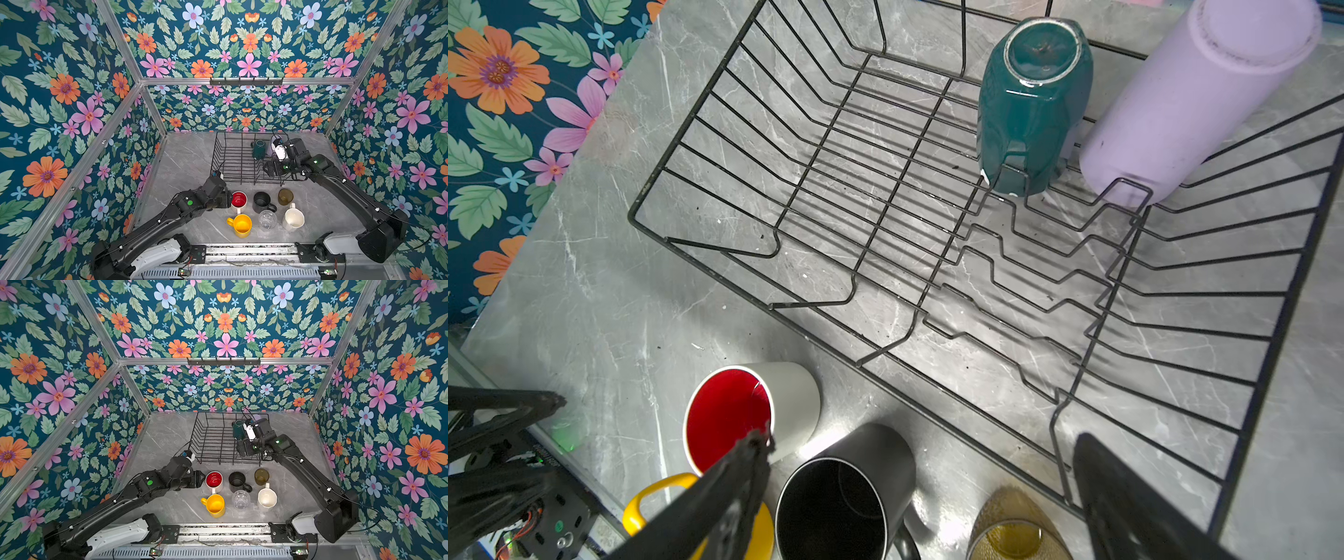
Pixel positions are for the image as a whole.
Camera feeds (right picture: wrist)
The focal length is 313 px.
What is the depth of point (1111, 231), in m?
0.30
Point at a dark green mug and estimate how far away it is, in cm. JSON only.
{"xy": [1031, 110], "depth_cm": 20.5}
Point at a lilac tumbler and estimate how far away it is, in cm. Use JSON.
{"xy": [1195, 98], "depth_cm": 18.2}
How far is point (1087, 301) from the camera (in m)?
0.29
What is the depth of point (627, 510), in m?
0.25
